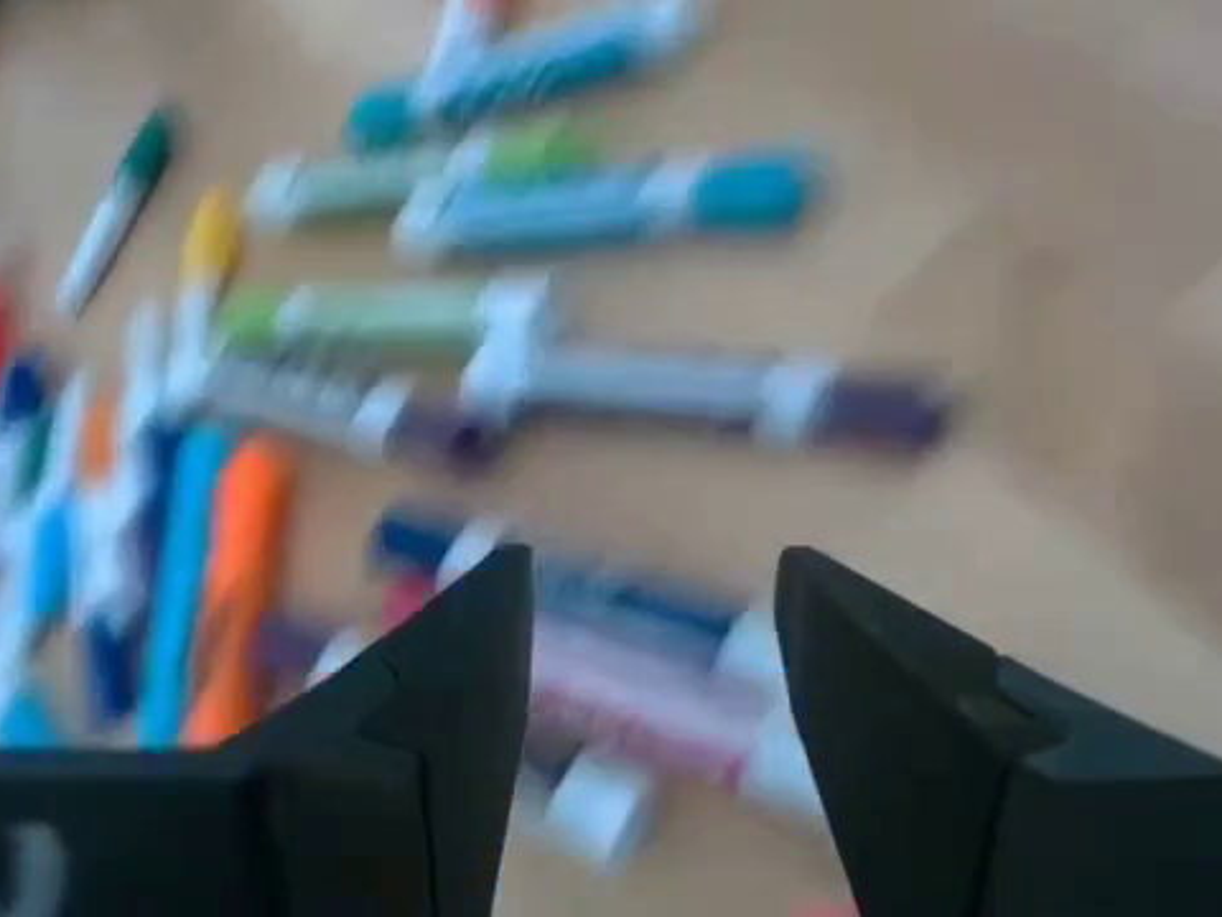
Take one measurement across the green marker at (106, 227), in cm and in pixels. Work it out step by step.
Real size ≈ 9.4 cm
Edges: (59, 310), (172, 113)
Size in pixels = √((172 - 59)² + (310 - 113)²) = 227 px
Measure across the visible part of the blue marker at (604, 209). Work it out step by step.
Real size ≈ 2.0 cm
Edges: (601, 170), (607, 243)
Size in pixels = √((607 - 601)² + (243 - 170)²) = 73 px
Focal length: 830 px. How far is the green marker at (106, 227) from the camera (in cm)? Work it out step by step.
Depth = focal length × real size / size in pixels = 830 × 9.4 / 227 = 34.4 cm
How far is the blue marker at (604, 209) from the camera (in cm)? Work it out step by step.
Depth = focal length × real size / size in pixels = 830 × 2.0 / 73 = 22.7 cm
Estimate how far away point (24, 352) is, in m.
0.34
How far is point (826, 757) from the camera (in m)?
0.09
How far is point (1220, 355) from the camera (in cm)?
17.5
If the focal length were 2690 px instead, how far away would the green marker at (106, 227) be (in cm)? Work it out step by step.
Depth = focal length × real size / size in pixels = 2690 × 9.4 / 227 = 111.4 cm
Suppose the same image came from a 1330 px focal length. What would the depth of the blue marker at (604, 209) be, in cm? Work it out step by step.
Depth = focal length × real size / size in pixels = 1330 × 2.0 / 73 = 36.4 cm
